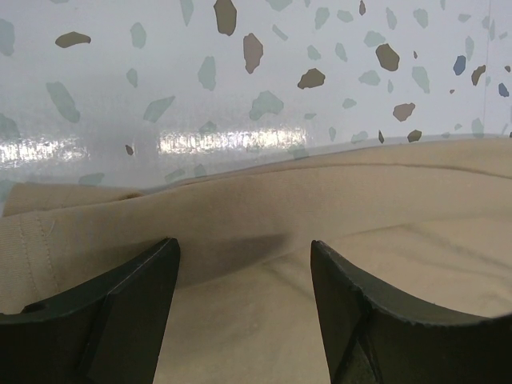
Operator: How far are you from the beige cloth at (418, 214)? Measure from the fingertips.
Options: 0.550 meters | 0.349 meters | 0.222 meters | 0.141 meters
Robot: 0.141 meters
